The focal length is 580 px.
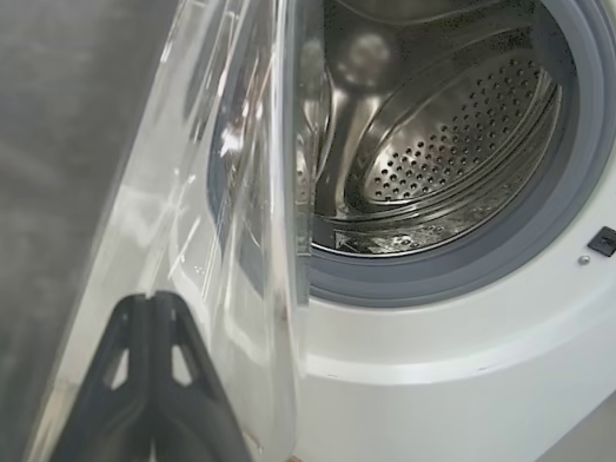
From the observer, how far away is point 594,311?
0.52 meters

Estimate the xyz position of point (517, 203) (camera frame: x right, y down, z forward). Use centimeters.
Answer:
(16.1, -2.2, 51.0)

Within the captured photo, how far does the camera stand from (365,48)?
700mm

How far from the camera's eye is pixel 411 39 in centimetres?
69.7

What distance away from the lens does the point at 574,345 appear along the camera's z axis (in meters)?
0.53

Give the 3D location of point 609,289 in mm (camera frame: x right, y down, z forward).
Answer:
(229, 45, 519)

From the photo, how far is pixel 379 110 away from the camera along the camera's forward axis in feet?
2.44

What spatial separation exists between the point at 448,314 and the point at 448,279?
3.7cm

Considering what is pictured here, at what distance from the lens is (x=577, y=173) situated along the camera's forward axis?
18.77 inches

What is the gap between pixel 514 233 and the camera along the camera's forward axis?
1.660ft

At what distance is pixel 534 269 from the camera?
1.704 feet

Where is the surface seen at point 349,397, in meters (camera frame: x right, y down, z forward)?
(0.035, 0.157, 0.574)

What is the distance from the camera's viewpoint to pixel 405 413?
1.894ft

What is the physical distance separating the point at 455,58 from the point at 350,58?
11.5 cm
